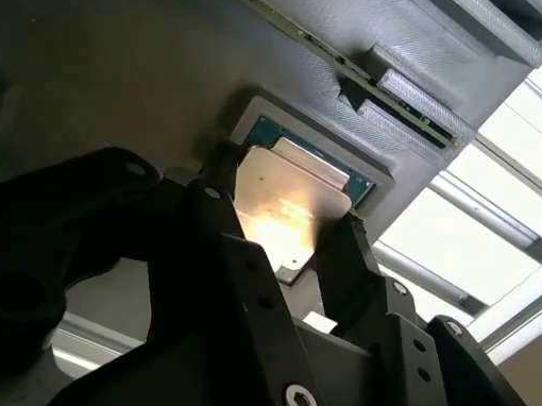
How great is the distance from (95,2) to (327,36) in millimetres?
72

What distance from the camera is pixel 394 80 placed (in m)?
0.116

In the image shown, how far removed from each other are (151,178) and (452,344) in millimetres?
88

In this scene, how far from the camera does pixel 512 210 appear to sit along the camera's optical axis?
17.6cm

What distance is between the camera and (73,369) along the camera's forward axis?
0.215m

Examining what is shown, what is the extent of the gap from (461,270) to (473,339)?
8.6cm

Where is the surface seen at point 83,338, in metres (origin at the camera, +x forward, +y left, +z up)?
(0.206, 0.094, -0.068)

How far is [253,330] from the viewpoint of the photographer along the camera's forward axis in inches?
2.76

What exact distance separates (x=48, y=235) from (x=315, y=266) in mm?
103

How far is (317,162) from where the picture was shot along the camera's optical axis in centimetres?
14.2

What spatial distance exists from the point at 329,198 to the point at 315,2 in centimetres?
6.2

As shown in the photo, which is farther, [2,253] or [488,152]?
[488,152]

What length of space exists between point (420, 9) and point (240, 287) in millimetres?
103

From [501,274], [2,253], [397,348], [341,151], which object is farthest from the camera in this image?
[501,274]

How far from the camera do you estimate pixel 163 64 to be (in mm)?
136

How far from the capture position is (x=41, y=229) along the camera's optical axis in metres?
0.076

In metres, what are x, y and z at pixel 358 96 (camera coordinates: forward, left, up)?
(0.127, -0.026, 0.032)

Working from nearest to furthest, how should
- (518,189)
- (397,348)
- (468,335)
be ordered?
(397,348) → (468,335) → (518,189)

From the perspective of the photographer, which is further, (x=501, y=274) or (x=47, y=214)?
(x=501, y=274)

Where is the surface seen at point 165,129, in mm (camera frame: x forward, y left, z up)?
(147, 37, 26)

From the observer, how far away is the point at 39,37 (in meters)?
0.131

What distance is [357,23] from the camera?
0.131 metres

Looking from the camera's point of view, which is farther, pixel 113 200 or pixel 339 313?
pixel 339 313
